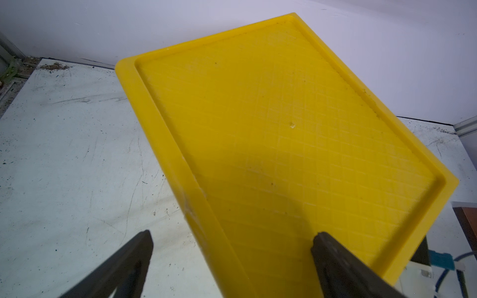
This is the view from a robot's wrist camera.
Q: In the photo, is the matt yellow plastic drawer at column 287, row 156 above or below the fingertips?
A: above
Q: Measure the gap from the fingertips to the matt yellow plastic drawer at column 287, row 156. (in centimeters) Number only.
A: 6.0
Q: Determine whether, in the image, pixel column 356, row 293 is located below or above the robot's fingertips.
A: below
